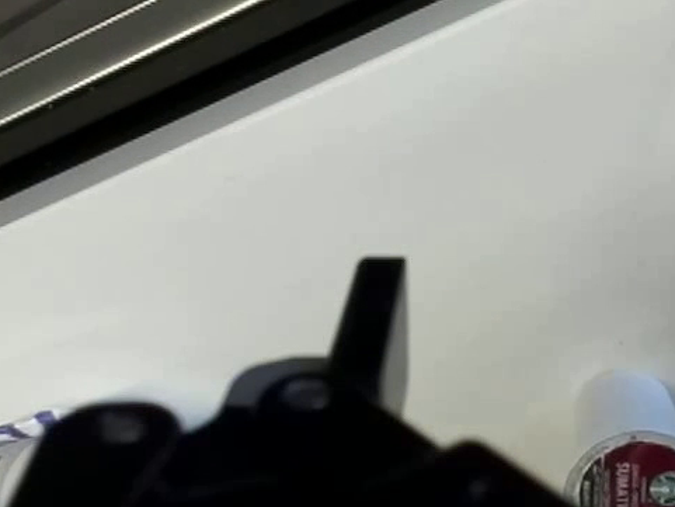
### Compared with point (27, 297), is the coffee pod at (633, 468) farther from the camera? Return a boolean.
false

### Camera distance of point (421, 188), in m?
0.351 meters

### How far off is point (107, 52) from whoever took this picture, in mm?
402 millimeters

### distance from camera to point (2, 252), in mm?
388 millimeters

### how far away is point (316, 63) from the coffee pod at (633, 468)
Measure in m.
0.176 meters

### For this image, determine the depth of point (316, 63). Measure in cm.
36.0 centimeters

